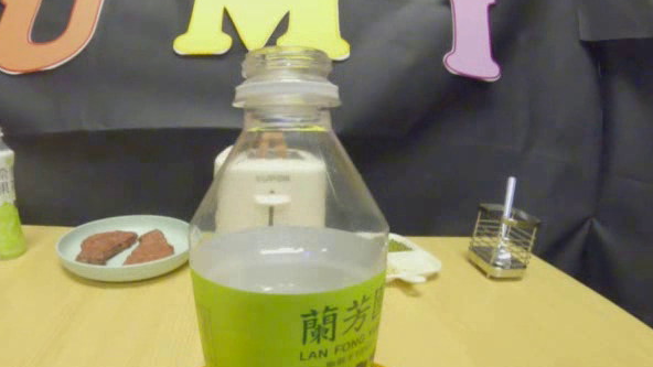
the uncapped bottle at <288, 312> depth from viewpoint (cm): 8.1
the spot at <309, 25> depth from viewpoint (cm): 62.6
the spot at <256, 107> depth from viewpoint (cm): 10.1
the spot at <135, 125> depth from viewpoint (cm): 56.1
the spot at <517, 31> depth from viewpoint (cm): 71.2
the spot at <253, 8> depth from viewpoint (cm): 59.9
